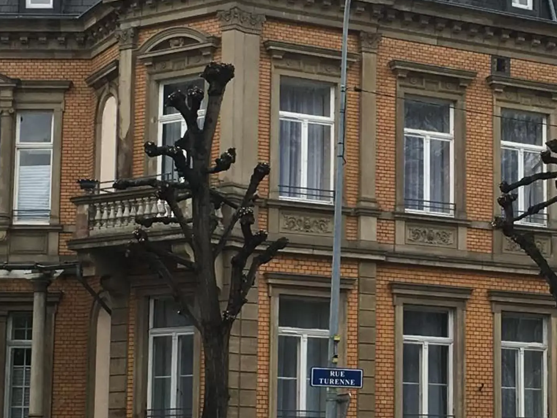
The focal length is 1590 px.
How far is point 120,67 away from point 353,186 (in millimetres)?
4625

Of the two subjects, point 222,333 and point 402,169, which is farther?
point 402,169

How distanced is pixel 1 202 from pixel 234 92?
17.5ft

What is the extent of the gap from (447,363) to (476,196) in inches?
125

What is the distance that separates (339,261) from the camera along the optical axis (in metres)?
21.9

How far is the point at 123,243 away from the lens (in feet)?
88.8

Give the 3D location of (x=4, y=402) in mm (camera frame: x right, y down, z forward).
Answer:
(-5057, 3577, 29820)

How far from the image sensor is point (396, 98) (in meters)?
29.1

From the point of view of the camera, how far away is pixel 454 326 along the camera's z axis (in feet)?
95.6

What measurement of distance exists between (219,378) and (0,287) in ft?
39.1

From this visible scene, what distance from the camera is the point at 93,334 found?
1145 inches

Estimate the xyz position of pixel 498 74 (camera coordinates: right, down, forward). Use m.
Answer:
(4.18, -2.56, 30.21)

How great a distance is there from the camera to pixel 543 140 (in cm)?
3071

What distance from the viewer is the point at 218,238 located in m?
26.4

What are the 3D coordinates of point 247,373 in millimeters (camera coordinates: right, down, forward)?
(-525, 2766, 26802)

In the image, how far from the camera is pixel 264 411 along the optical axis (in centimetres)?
2690

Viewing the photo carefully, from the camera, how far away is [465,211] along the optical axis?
96.5 feet

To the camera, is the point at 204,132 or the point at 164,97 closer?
the point at 204,132

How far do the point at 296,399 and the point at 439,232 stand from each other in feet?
13.9

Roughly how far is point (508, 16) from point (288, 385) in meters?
8.29

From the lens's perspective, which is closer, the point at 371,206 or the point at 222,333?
the point at 222,333
